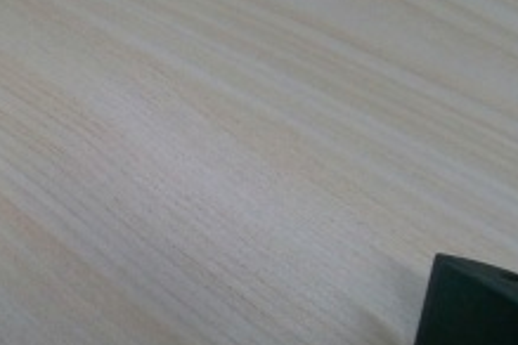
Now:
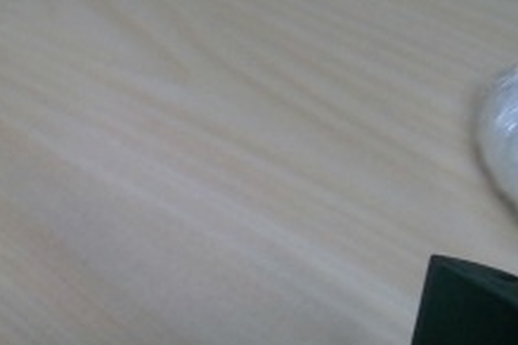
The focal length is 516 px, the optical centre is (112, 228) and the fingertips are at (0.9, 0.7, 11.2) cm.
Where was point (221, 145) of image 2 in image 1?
[314, 36]
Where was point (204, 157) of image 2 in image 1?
[294, 48]
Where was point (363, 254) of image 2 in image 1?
[492, 161]
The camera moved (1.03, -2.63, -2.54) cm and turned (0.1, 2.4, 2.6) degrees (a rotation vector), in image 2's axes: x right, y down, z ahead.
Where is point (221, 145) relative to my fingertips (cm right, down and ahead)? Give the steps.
In image 1: (314, 36)
Lens distortion: small
With the camera's turn undone = (314, 36) rotated by (-0.1, -2.4, -2.6) degrees = (281, 32)
Disparity in y = 32 - 145 = -113 px
Pixels from centre = 32 - 228 = -196 px
Depth = (focal length · move down - pixels from centre · move ahead) / disparity = (516 · (-2.63) - (-196) · (-2.54)) / (-113) = (-1357.08 - 497.84) / (-113) = -1854.92 / (-113) = 16.4 cm
Right of the camera = (x - centre x) · depth / focal length = (221 - 112) · 16.4 / 516 = 3.5 cm
Down from the camera = (y - centre y) · depth / focal length = (145 - 228) · 16.4 / 516 = -2.6 cm
From the fingertips = (right, down, depth) - fingertips = (3.5, -2.6, 16.4) - (0.9, 0.7, 11.2) = (2.6, -3.3, 5.2) cm
If I closed now, would that point be between the fingertips? no
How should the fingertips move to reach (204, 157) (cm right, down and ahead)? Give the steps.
In image 1: (294, 48)
Lens distortion: small
With the camera's turn undone = (294, 48) rotated by (-0.1, -2.4, -2.6) degrees = (262, 44)
Disparity in y = 44 - 157 = -113 px
Pixels from centre = 44 - 228 = -184 px
Depth = (focal length · move down - pixels from centre · move ahead) / disparity = (516 · (-2.63) - (-184) · (-2.54)) / (-113) = (-1357.08 - 467.36) / (-113) = -1824.44 / (-113) = 16.1 cm
Right of the camera = (x - centre x) · depth / focal length = (204 - 112) · 16.1 / 516 = 2.9 cm
Down from the camera = (y - centre y) · depth / focal length = (157 - 228) · 16.1 / 516 = -2.2 cm
From the fingertips = (right, down, depth) - fingertips = (2.9, -2.2, 16.1) - (0.9, 0.7, 11.2) = (2.0, -2.9, 4.9) cm
If I closed now, would that point be between the fingertips? no
